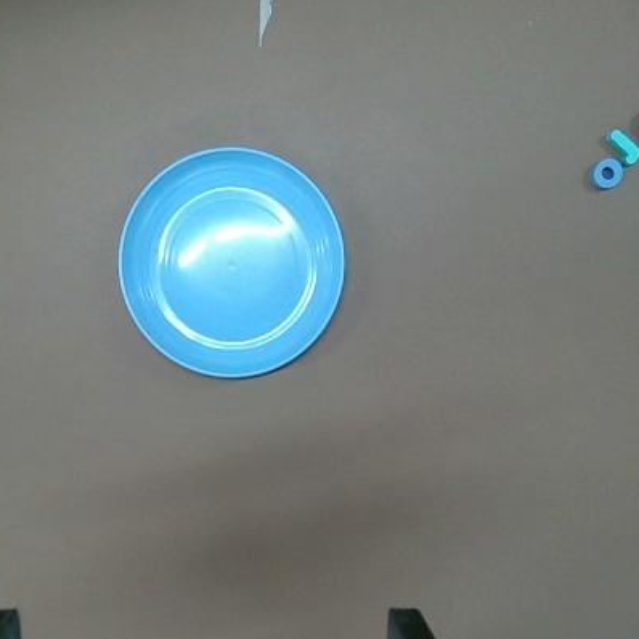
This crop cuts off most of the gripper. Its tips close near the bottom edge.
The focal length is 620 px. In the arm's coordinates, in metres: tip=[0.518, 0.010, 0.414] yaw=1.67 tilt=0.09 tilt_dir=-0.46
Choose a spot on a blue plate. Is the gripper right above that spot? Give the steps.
Blue plate: at (233, 262)
Where the gripper would land: (256, 381)
Gap right in the image ≈ -0.018 m
Gap up in the image ≈ 0.108 m
Image right, in the arm's axes = (cos(yaw), sin(yaw)) = (cos(1.67), sin(1.67)) = (-0.099, 0.995)
Image up, in the arm's axes = (-sin(yaw), cos(yaw)) = (-0.995, -0.099)
Move = gap right × image right + gap up × image up = -0.018 × (-0.099, 0.995) + 0.108 × (-0.995, -0.099) = (-0.106, -0.029) m
New position = tip + move = (0.518, 0.010) + (-0.106, -0.029) = (0.412, -0.019) m
Length of the move = √((-0.106)² + (-0.029)²) = 0.110 m
Lined up (within 0.02 m)? 0.110 ≥ 0.02, so no
